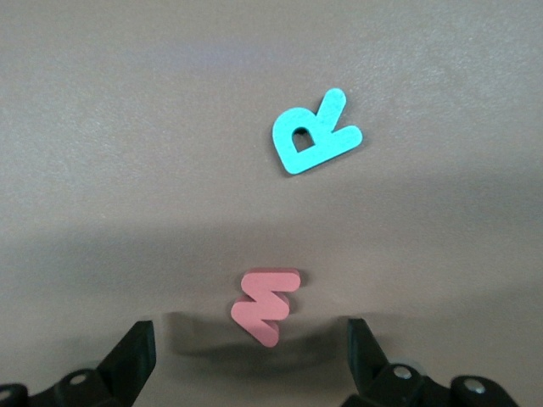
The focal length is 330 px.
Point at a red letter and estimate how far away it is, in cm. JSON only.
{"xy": [266, 304], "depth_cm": 14.5}
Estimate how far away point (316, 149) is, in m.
0.135
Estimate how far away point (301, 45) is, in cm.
13.8
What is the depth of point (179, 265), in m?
0.153
